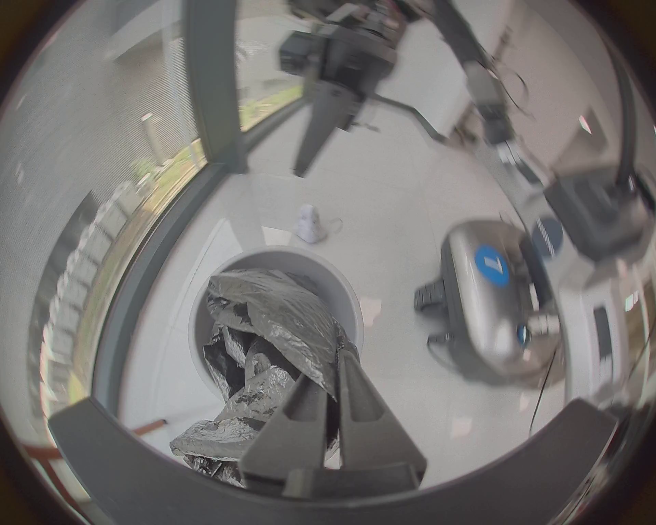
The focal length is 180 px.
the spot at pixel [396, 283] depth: 53.1 cm
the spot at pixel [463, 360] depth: 31.9 cm
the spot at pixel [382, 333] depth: 45.1 cm
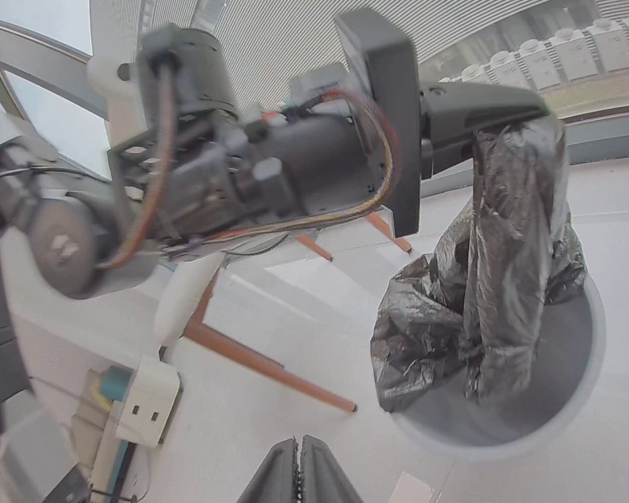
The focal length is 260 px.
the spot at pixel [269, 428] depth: 69.0 cm
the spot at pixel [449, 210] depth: 64.1 cm
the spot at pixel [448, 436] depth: 16.8 cm
